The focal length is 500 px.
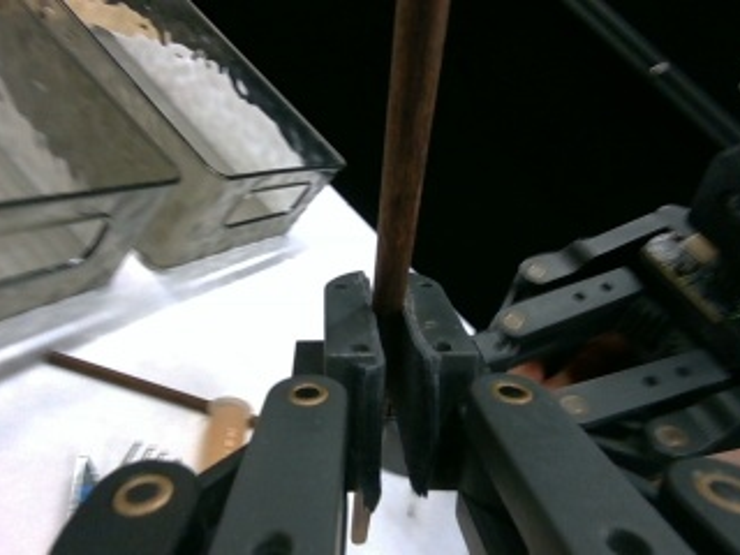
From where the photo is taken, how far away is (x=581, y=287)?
156 millimetres

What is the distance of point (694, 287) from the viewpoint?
0.148 meters

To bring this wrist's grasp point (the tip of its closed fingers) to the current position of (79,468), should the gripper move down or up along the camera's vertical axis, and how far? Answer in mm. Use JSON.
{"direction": "down", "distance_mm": 66}

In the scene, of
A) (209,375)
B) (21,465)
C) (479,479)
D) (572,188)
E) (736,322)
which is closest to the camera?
(479,479)

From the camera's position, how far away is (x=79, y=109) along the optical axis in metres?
0.235

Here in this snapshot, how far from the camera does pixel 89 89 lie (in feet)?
0.756

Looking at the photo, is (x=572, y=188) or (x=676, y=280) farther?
(x=572, y=188)

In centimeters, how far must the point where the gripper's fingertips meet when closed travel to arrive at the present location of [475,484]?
4.8

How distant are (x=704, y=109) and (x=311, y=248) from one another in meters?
0.704

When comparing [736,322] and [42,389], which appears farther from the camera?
[42,389]

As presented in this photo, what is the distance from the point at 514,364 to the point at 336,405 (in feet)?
0.316

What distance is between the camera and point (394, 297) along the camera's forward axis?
0.298 feet

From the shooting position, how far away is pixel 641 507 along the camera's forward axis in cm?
5.1

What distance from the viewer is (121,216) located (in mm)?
205

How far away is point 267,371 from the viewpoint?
11.39 inches

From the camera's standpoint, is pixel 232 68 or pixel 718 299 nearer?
pixel 718 299

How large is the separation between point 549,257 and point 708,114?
81.0 centimetres

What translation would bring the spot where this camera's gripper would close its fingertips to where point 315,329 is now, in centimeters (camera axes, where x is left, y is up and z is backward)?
(4.0, -2.9, -23.5)

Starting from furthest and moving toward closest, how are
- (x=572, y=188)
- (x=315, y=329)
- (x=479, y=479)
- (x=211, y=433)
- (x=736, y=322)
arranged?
(x=572, y=188), (x=315, y=329), (x=211, y=433), (x=736, y=322), (x=479, y=479)

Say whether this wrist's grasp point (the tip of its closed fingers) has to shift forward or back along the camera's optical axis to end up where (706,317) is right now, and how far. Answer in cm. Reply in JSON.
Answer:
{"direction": "forward", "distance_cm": 2.9}

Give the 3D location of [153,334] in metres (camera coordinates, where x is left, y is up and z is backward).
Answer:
(0.112, -0.029, -0.252)

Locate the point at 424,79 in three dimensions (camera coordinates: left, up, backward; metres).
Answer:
(-0.007, 0.026, -0.066)

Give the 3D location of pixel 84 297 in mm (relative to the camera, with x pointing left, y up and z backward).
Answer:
(141, -10, -237)

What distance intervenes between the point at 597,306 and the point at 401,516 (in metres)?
0.191

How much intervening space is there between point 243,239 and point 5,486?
0.206 m

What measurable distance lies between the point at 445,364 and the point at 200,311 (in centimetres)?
23.5

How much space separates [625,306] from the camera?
0.159m
